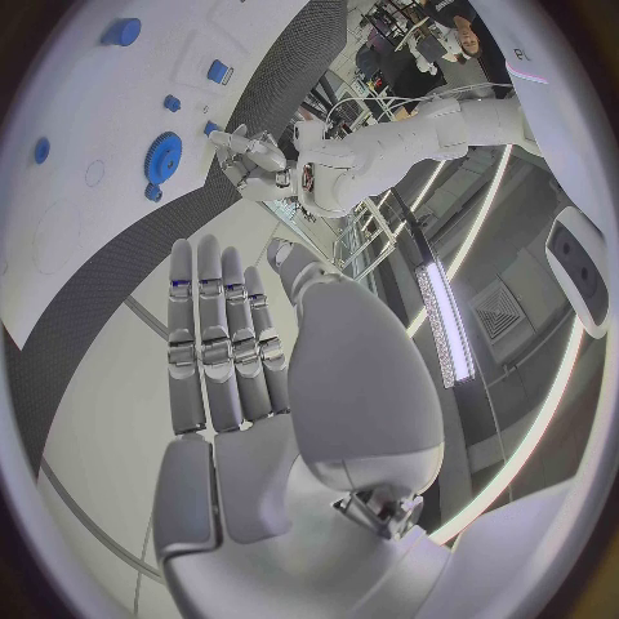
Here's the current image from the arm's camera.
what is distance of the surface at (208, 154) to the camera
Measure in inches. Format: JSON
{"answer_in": 9.7}

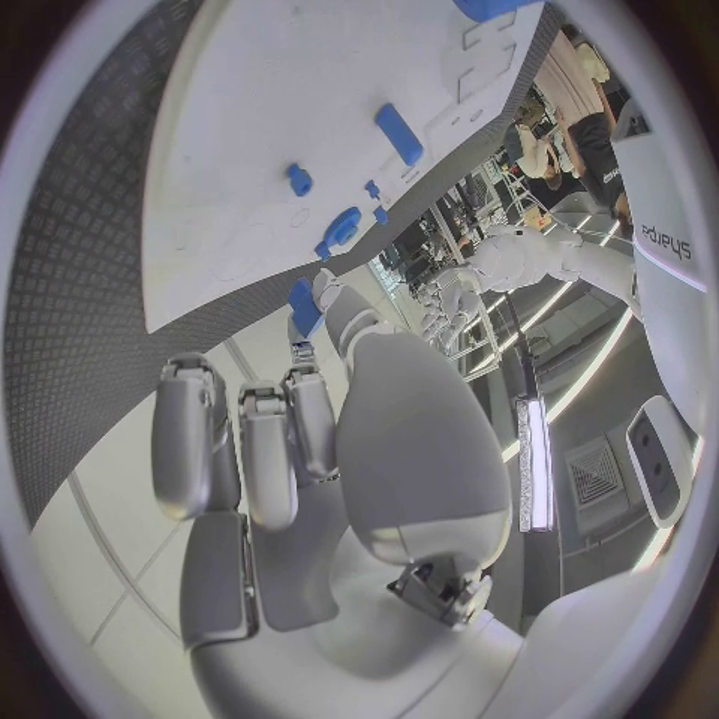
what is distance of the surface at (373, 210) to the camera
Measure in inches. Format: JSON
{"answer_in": 12.1}

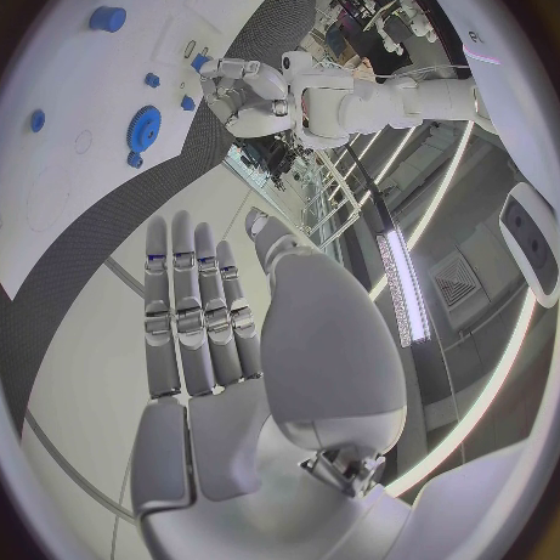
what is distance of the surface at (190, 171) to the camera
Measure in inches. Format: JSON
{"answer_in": 16.8}

